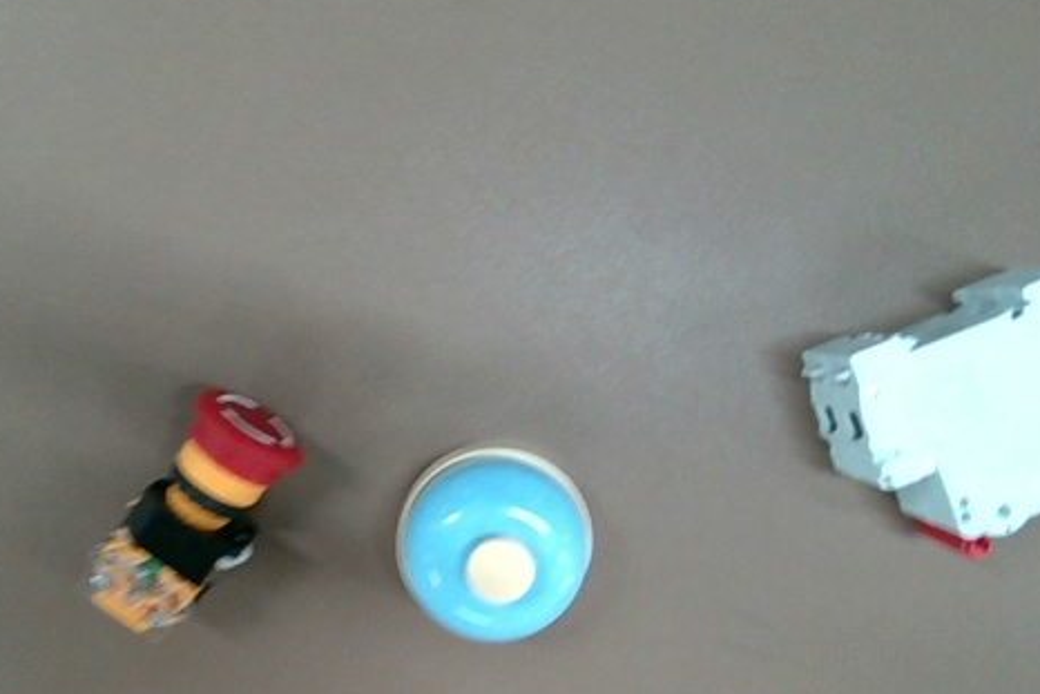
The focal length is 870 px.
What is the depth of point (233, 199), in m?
0.282
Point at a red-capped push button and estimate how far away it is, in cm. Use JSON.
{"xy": [195, 509], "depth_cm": 26.9}
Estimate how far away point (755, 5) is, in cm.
27.0
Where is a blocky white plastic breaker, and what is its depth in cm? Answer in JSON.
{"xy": [976, 407], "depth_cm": 25.1}
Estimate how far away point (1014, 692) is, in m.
0.298
